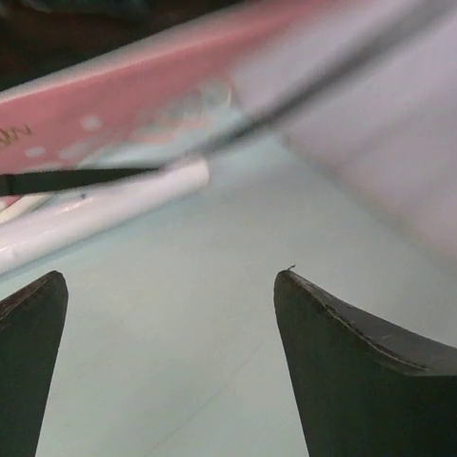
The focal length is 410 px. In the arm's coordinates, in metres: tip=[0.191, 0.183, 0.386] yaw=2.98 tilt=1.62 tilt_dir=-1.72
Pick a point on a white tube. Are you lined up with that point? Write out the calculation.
White tube: pixel (2, 248)
Where the gripper would land if lowered straight down: below the image
Offset right in the image ≈ -0.186 m
Offset up in the image ≈ 0.255 m
Image right, in the arm's axes = (cos(yaw), sin(yaw)) = (cos(2.98), sin(2.98)) = (-0.987, 0.161)
Image up, in the arm's axes = (-sin(yaw), cos(yaw)) = (-0.161, -0.987)
Move = offset right × image right + offset up × image up = -0.186 × (-0.987, 0.161) + 0.255 × (-0.161, -0.987) = (0.143, -0.282) m
Target = tip + move = (0.191, 0.183) + (0.143, -0.282) = (0.334, -0.099) m
Length of the move = √(0.143² + (-0.282)²) = 0.316 m
Lined up (within 0.02 m)? 0.316 ≥ 0.02, so no
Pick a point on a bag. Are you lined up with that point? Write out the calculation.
Bag: pixel (36, 78)
Where the gripper would land if lowered straight down: below the image
Offset right in the image ≈ -0.085 m
Offset up in the image ≈ 0.162 m
Image right, in the arm's axes = (cos(yaw), sin(yaw)) = (cos(2.98), sin(2.98)) = (-0.987, 0.161)
Image up, in the arm's axes = (-sin(yaw), cos(yaw)) = (-0.161, -0.987)
Move = offset right × image right + offset up × image up = -0.085 × (-0.987, 0.161) + 0.162 × (-0.161, -0.987) = (0.058, -0.174) m
Target = tip + move = (0.191, 0.183) + (0.058, -0.174) = (0.249, 0.009) m
Length of the move = √(0.058² + (-0.174)²) = 0.183 m
Lined up (within 0.02 m)? 0.183 ≥ 0.02, so no
